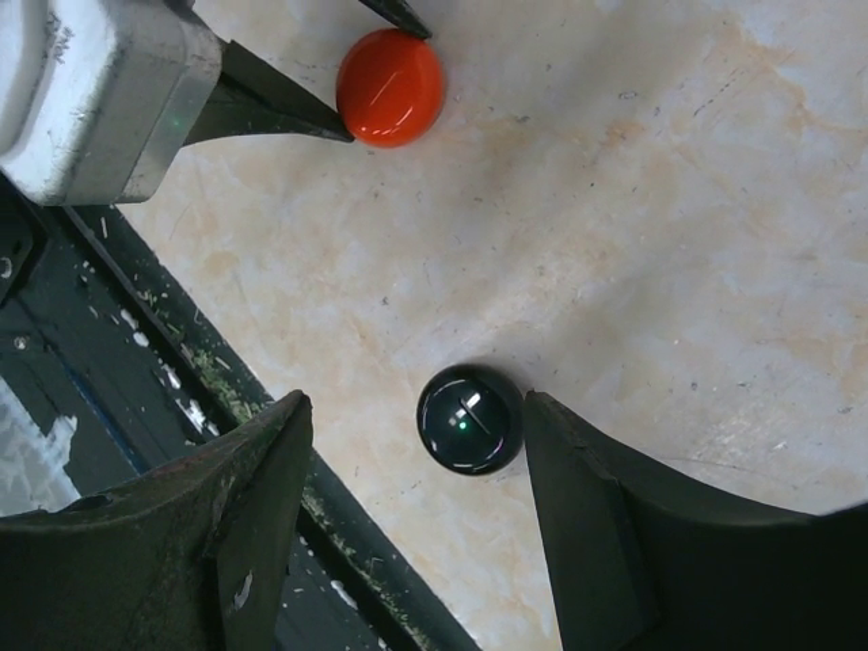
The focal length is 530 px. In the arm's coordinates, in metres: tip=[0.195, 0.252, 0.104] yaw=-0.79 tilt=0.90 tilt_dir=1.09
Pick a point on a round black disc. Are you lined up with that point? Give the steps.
Round black disc: pixel (468, 412)
Going straight down, the gripper lands at: (491, 372)
Error right in the picture ≈ -0.008 m
Error up in the picture ≈ -0.017 m
Picture right, in the arm's axes = (cos(yaw), sin(yaw)) = (cos(-0.79), sin(-0.79)) = (0.704, -0.710)
Picture up, in the arm's axes = (-sin(yaw), cos(yaw)) = (0.710, 0.704)
Move = error right · picture right + error up · picture up = -0.008 · (0.704, -0.710) + (-0.017) · (0.710, 0.704) = (-0.018, -0.006) m
New position = tip + move = (0.195, 0.252) + (-0.018, -0.006) = (0.177, 0.246) m
Length of the move = √((-0.018)² + (-0.006)²) = 0.019 m
Lined up (within 0.02 m)? 0.019 < 0.02, so yes
